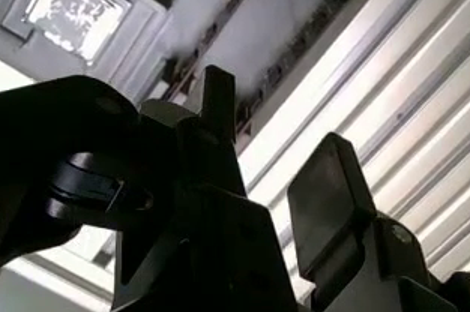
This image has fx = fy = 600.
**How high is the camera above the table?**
roughly 27.4 centimeters

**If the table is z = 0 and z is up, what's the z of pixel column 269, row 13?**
roughly 0.0 centimeters

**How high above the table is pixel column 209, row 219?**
roughly 20.1 centimeters

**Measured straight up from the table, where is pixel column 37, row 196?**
roughly 19.2 centimeters

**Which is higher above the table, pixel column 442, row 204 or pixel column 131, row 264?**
pixel column 131, row 264

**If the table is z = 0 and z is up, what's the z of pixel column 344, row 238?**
roughly 17.3 centimeters

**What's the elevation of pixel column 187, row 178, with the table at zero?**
roughly 18.7 centimeters

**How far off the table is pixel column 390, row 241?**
roughly 18.2 centimeters

